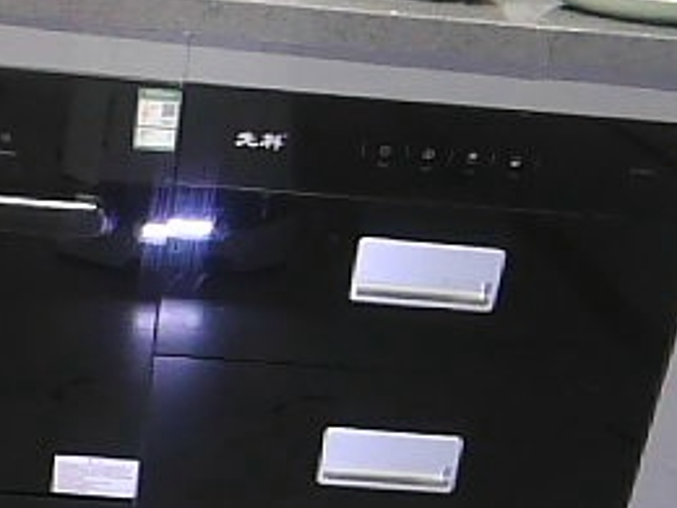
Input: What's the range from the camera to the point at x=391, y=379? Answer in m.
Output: 1.497 meters.
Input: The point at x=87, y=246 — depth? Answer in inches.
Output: 53.9 inches.
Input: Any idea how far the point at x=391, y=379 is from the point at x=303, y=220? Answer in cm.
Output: 22.3 centimeters.
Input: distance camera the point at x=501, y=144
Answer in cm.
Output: 141.8 centimeters.
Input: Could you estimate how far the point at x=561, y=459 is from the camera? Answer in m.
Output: 1.573 meters.
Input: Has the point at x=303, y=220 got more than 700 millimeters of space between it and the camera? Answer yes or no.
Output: Yes.
